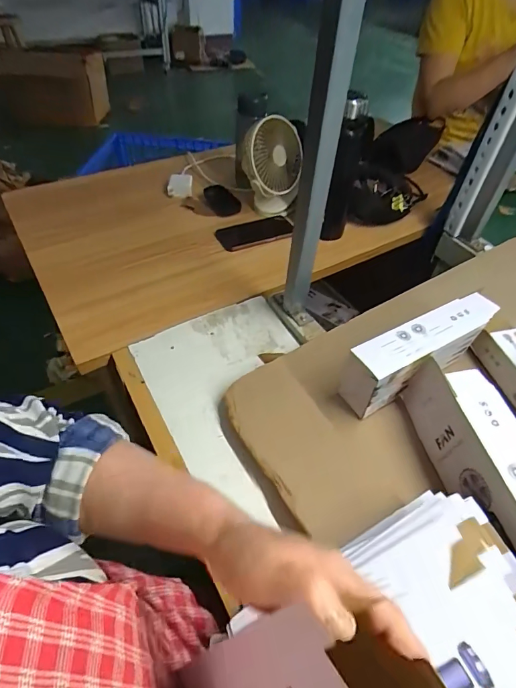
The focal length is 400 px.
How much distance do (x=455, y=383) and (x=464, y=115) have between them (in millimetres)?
974

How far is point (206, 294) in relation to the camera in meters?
0.729

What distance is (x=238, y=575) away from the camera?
21.1cm

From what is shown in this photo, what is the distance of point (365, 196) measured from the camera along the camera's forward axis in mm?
890

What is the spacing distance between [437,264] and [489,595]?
699mm

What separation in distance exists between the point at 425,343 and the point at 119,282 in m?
0.544

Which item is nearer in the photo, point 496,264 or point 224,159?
point 496,264

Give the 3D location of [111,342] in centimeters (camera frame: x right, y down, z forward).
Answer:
(-23.4, -0.3, 64.3)

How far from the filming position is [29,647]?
0.191m

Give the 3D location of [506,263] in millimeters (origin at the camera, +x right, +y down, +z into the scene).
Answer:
(476, -155, 772)

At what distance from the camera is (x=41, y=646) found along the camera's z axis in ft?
0.644

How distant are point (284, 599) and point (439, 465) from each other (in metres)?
0.358

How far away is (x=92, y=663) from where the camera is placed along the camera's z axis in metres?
0.216

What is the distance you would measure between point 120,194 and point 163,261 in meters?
0.356

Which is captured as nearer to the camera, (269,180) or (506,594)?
(506,594)

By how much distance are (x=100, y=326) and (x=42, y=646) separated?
1.727 feet

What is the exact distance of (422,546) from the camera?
1.216 feet

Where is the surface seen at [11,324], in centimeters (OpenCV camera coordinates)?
(-100.7, -7.8, 164.0)

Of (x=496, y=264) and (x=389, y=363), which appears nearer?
(x=389, y=363)

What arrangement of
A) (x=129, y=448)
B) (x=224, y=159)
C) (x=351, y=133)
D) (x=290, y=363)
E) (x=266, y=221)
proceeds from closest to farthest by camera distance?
1. (x=129, y=448)
2. (x=290, y=363)
3. (x=351, y=133)
4. (x=266, y=221)
5. (x=224, y=159)

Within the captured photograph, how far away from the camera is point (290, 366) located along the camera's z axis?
576 mm

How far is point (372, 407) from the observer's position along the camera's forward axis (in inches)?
20.16

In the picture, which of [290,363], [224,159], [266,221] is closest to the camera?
[290,363]
